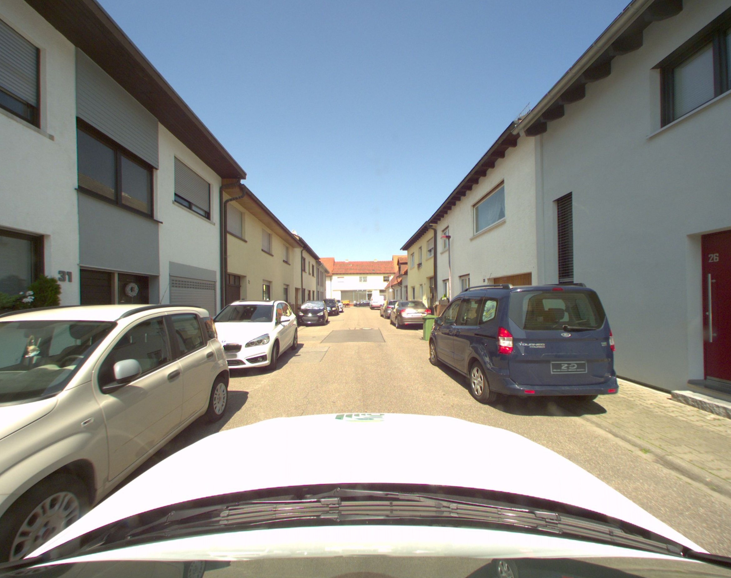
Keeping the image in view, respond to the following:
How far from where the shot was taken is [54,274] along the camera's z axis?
4.67 metres

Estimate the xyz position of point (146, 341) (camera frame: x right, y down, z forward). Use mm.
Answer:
(-2771, 661, 3726)

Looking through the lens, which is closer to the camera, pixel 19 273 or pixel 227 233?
pixel 19 273

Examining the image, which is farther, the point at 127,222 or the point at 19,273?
the point at 127,222

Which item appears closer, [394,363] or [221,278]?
[394,363]

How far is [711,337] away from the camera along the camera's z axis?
4.46 metres

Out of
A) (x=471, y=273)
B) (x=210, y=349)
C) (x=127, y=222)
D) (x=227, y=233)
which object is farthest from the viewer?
(x=471, y=273)

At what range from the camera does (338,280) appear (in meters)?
59.6

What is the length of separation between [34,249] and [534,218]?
10.5 meters

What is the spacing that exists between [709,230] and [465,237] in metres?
9.38

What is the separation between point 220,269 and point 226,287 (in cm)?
69

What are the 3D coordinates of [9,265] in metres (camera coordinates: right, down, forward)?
(-5.49, -0.36, 4.51)

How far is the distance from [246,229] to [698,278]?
13.7 metres

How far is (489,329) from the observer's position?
433cm

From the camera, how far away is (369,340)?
35.3ft

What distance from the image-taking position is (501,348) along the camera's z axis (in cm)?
411

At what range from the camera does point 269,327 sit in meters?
6.77

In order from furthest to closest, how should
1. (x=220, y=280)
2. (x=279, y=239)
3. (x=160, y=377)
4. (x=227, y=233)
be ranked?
1. (x=279, y=239)
2. (x=227, y=233)
3. (x=220, y=280)
4. (x=160, y=377)

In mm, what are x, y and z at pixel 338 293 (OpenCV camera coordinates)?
(-5313, 965, 59492)

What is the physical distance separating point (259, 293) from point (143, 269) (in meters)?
8.26

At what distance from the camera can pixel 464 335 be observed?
5.06 m

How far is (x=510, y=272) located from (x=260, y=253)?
11.4 meters

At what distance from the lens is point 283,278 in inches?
790
